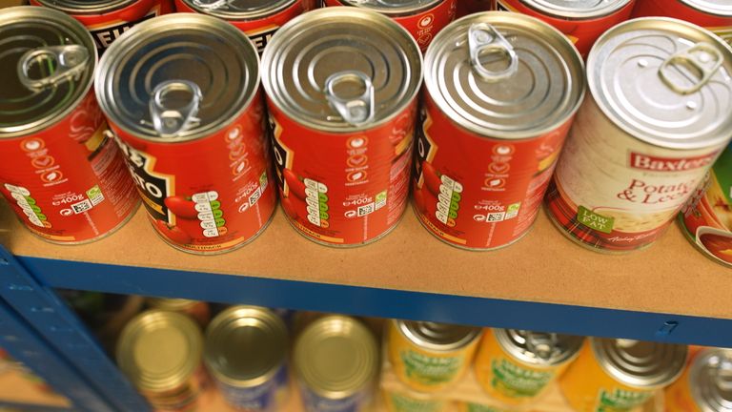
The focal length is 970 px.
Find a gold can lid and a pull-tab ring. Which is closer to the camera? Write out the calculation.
Gold can lid: at (159, 350), depth ≈ 79.1 cm
Pull-tab ring: at (56, 58), depth ≈ 49.2 cm
Compare the depths: 49.2 < 79.1
Closer to the camera: pull-tab ring
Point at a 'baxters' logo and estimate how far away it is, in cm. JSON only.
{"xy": [670, 162], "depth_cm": 46.4}
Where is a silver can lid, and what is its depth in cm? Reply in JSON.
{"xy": [178, 76], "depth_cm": 48.8}
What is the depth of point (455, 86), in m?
0.48
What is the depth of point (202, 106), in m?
0.47
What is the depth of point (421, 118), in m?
0.49
